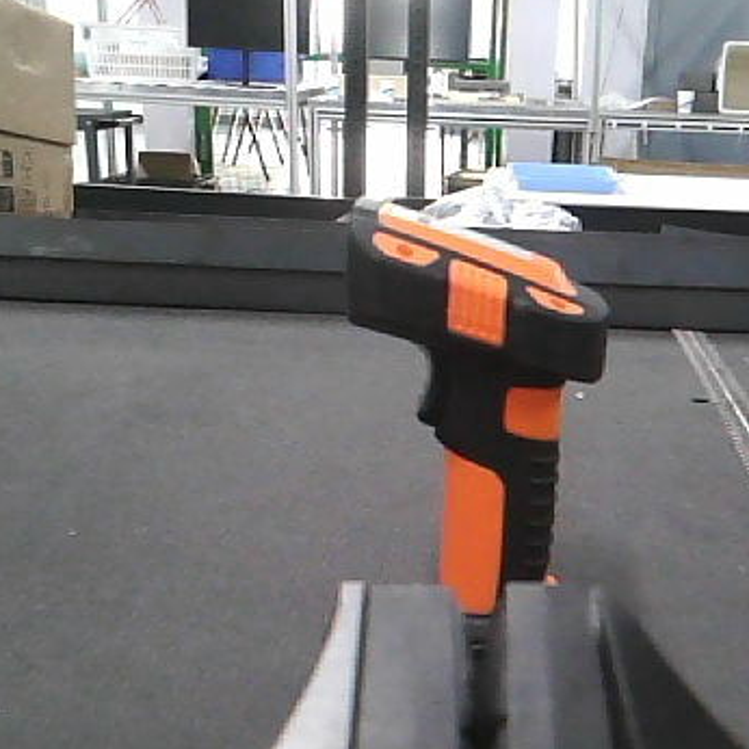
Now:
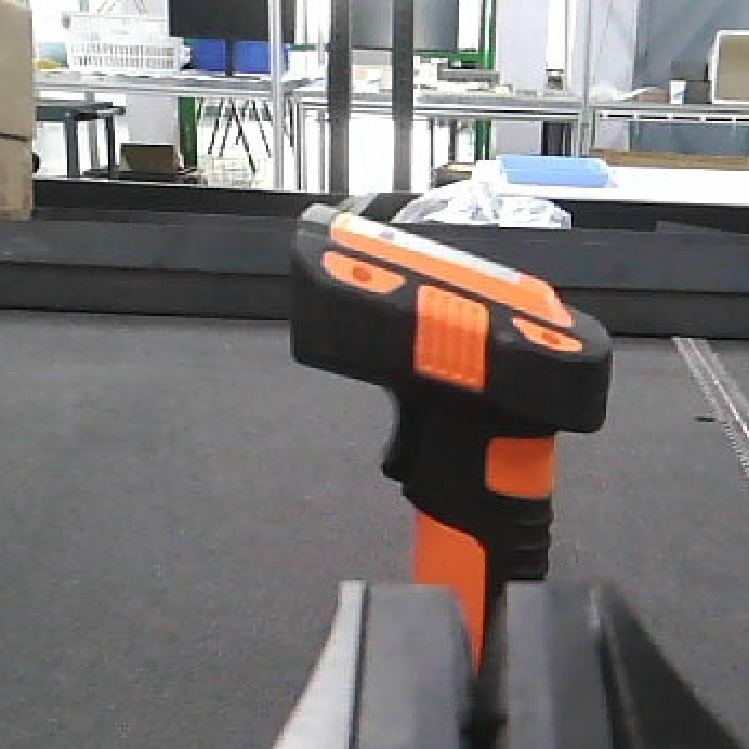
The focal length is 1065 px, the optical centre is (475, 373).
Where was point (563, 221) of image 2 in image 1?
[572, 225]
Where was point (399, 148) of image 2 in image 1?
[412, 156]
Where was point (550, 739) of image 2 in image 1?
on the gripper
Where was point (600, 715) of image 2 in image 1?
on the gripper
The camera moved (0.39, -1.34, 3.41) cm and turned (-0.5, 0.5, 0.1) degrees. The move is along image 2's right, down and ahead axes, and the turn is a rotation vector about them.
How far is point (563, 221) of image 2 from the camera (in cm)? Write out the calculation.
Match in image 1: (572, 225)
Lens distortion: small
Without the rotation = (572, 225) rotated by (0.5, -0.5, -0.1) degrees = (562, 215)
Shift in y = 215 − 221 = -6 px, too small to triangulate
Estimated depth ≈ 165.6 cm
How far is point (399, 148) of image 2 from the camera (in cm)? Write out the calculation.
Match in image 1: (412, 156)
Lens distortion: small
Without the rotation = (412, 156) rotated by (0.5, -0.5, -0.1) degrees = (402, 146)
Shift in x = 402 − 399 = 3 px, too small to triangulate
Estimated depth ≈ 198.3 cm
